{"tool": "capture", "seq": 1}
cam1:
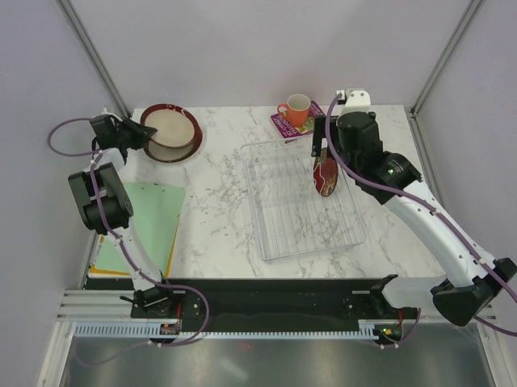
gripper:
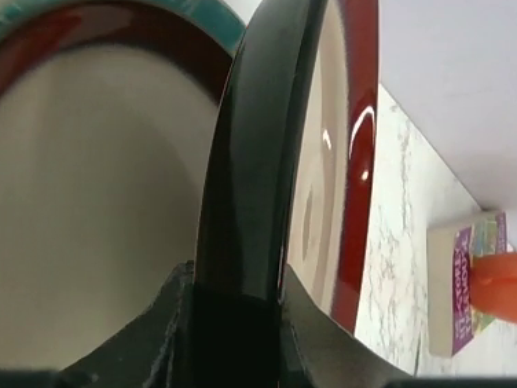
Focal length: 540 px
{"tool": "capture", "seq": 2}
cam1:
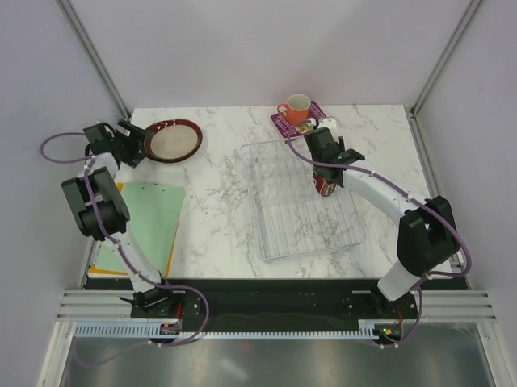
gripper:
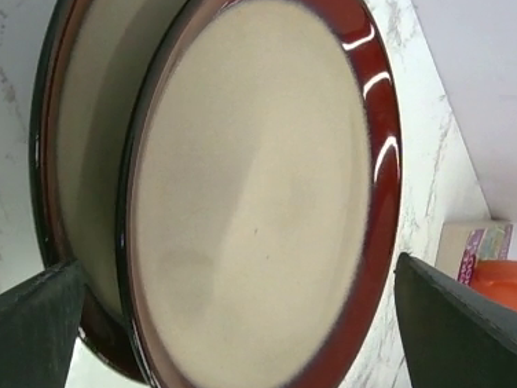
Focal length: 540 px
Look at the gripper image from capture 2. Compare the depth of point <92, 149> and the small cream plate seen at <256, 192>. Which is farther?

The small cream plate seen at <256, 192>.

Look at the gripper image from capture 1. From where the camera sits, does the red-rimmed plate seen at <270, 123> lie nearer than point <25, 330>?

Yes.

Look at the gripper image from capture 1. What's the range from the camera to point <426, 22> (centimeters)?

38.2 centimeters.

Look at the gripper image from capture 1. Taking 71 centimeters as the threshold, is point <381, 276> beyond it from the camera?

No.

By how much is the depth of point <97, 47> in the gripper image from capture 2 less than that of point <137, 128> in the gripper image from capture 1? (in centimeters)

8.7 centimeters.

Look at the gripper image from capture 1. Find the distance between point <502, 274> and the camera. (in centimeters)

55.1 centimeters.

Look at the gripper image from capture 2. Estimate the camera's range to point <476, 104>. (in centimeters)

50.1 centimeters.

